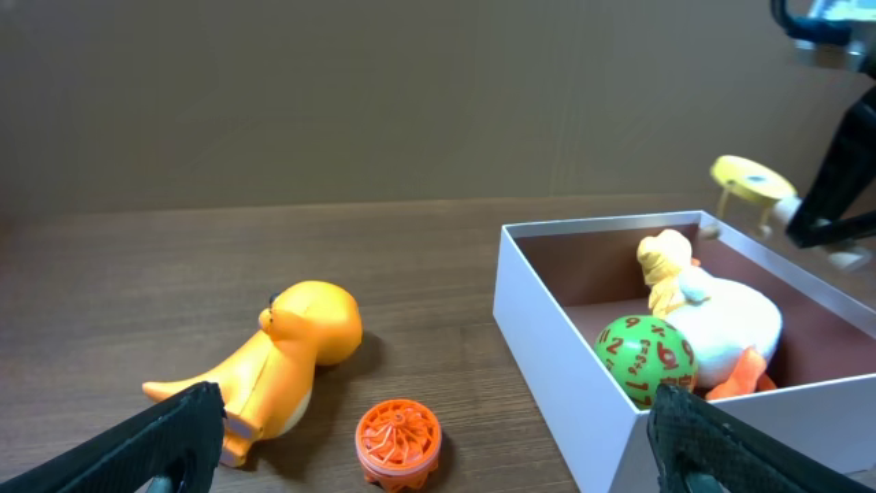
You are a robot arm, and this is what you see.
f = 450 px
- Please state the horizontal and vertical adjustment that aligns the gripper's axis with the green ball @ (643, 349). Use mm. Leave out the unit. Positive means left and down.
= (-130, 109)
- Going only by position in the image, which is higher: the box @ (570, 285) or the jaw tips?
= the box @ (570, 285)
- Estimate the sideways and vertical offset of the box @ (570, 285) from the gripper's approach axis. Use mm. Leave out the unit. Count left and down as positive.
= (-119, 137)
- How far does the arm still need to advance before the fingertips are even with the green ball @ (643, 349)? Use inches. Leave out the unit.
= 6.0
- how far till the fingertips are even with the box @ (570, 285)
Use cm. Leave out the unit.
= 27.8
